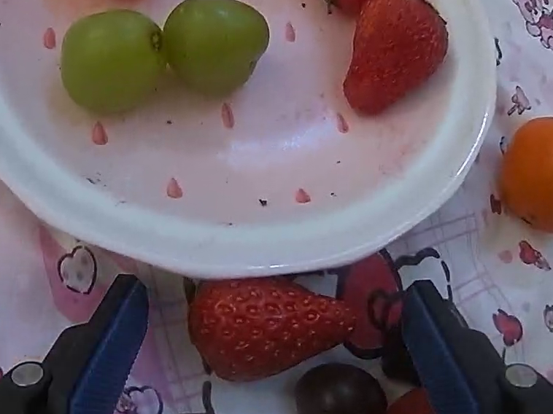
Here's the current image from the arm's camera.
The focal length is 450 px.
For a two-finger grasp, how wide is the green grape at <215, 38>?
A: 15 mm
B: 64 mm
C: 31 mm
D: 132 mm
C
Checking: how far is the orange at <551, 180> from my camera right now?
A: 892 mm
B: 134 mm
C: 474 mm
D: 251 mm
B
